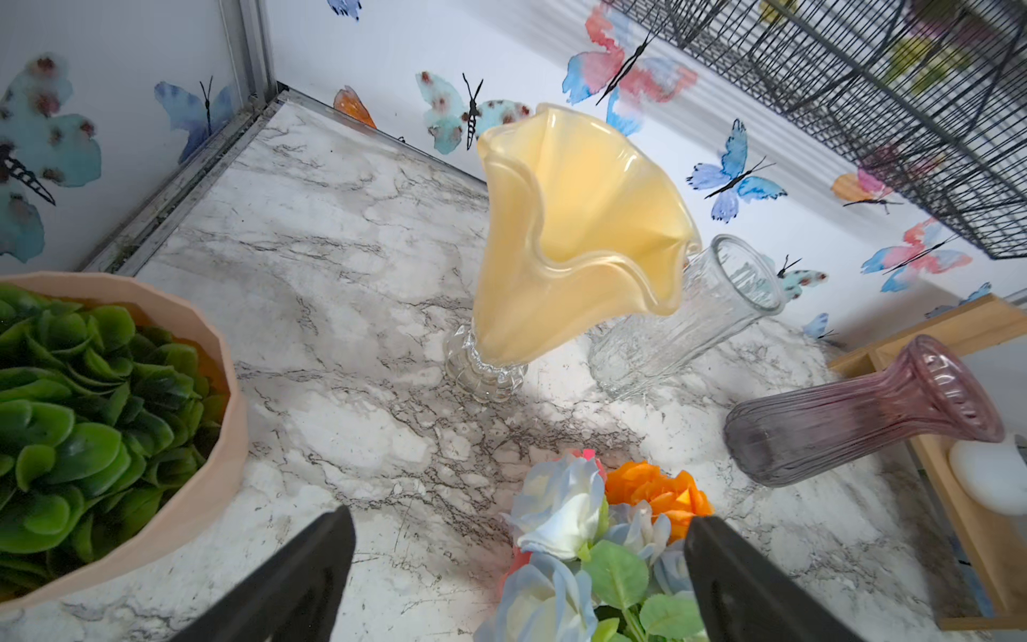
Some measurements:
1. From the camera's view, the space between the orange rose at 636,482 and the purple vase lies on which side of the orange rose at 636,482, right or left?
Right.
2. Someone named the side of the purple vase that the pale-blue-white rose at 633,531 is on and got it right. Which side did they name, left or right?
Left.
